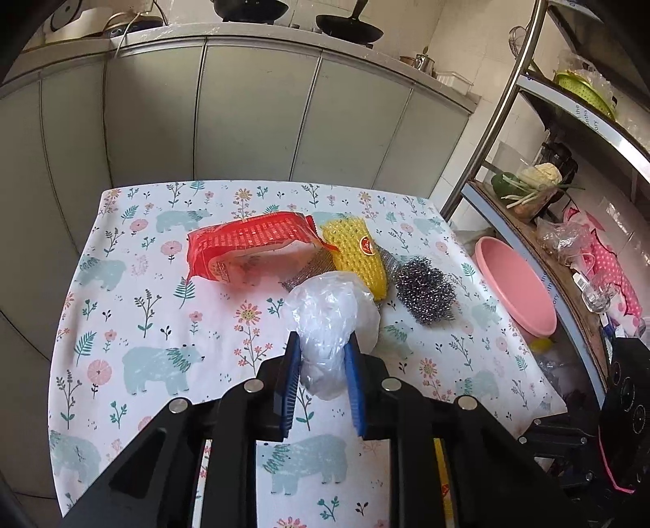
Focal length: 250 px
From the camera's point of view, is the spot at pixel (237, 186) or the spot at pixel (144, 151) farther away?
spot at pixel (144, 151)
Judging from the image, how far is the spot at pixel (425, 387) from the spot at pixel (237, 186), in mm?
300
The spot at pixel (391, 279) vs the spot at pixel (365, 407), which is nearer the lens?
spot at pixel (365, 407)
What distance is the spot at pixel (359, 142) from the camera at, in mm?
906
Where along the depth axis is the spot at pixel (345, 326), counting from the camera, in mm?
115
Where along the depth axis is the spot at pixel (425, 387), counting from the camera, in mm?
185
